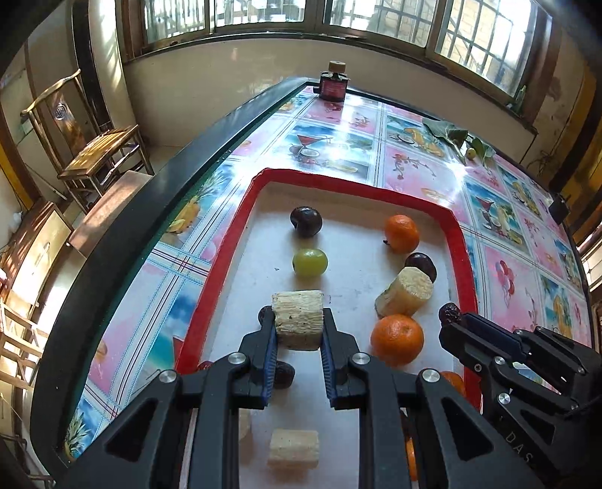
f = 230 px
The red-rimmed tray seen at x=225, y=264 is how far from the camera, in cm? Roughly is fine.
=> 16 centimetres.
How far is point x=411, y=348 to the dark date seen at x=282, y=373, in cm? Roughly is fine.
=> 8 centimetres.
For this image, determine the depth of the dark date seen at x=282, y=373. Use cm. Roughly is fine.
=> 13 centimetres.
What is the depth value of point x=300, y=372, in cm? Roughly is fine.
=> 14 centimetres.
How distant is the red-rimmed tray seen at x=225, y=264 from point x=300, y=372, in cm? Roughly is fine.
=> 9 centimetres.
